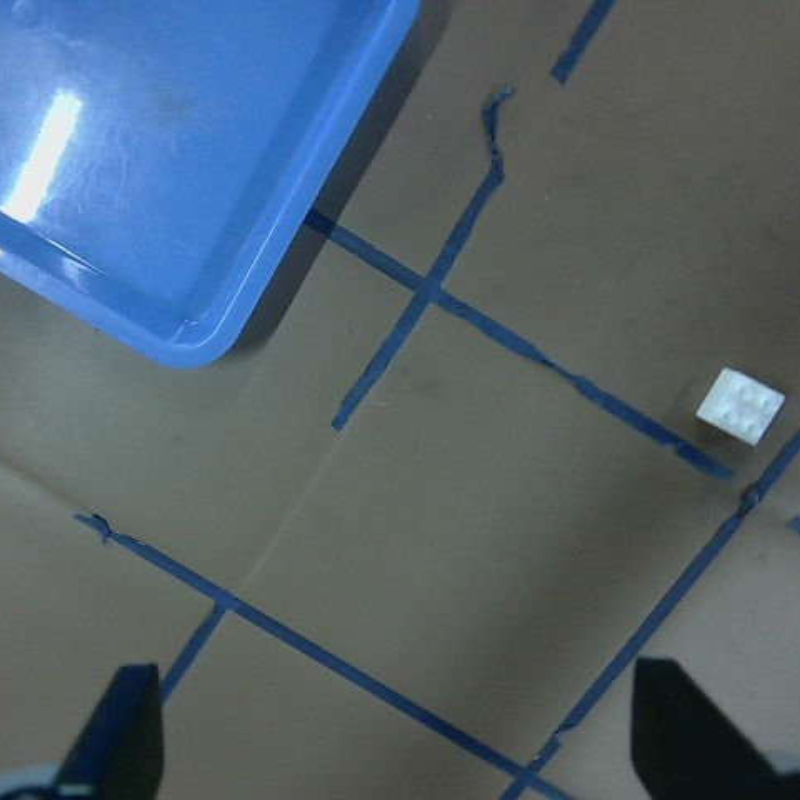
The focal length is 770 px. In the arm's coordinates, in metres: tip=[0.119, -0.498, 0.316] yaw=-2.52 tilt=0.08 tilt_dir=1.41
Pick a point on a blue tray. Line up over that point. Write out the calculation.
Blue tray: pixel (129, 154)
Where the gripper would land: (385, 416)
Offset right in the picture ≈ -0.149 m
Offset up in the picture ≈ 0.160 m
Picture right, in the arm's axes = (cos(yaw), sin(yaw)) = (cos(-2.52), sin(-2.52)) = (-0.813, -0.582)
Picture up, in the arm's axes = (-sin(yaw), cos(yaw)) = (0.582, -0.813)
Move = offset right × picture right + offset up × picture up = -0.149 × (-0.813, -0.582) + 0.160 × (0.582, -0.813) = (0.214, -0.043) m
Goal = tip + move = (0.119, -0.498) + (0.214, -0.043) = (0.333, -0.541) m
Distance to move = √(0.214² + (-0.043)²) = 0.218 m
Lined up before the move (within 0.02 m)? 0.218 ≥ 0.02, so no
